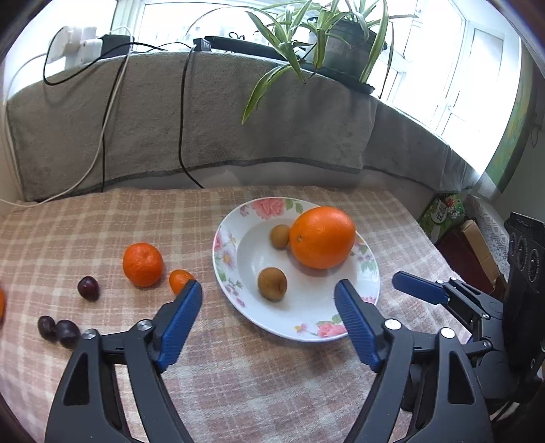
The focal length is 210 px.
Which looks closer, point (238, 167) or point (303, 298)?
point (303, 298)

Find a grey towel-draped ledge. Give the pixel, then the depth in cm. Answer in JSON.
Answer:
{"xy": [204, 119], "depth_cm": 24.9}

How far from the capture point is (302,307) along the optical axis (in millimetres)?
190

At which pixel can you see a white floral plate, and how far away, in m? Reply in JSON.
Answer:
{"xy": [231, 252], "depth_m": 0.199}

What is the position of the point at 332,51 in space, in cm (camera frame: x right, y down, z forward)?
(10.2, -27.8, 23.5)

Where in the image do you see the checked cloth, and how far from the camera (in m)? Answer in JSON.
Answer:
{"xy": [238, 375], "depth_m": 0.136}

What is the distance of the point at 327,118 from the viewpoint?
0.291m

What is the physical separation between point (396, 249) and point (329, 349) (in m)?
0.218

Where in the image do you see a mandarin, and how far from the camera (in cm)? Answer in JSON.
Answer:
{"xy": [142, 264], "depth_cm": 15.8}

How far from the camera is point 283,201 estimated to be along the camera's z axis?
0.264m

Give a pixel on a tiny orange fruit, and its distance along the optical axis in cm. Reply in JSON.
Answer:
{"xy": [179, 280], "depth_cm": 16.8}

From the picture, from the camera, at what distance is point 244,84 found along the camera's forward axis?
228 millimetres

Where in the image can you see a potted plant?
[343,40]

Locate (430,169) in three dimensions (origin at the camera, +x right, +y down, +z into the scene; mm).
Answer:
(470, -166, 455)

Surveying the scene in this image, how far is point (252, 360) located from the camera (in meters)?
0.149

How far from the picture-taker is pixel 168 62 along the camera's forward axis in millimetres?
175

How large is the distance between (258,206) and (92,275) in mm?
209

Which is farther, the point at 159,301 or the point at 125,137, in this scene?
the point at 125,137

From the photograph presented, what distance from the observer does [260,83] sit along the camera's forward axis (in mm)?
149

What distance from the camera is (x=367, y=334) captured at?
0.070 m

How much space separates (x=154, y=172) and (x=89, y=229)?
0.425 ft

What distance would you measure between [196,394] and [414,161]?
599 mm

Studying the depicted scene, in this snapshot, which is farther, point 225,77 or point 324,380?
point 225,77
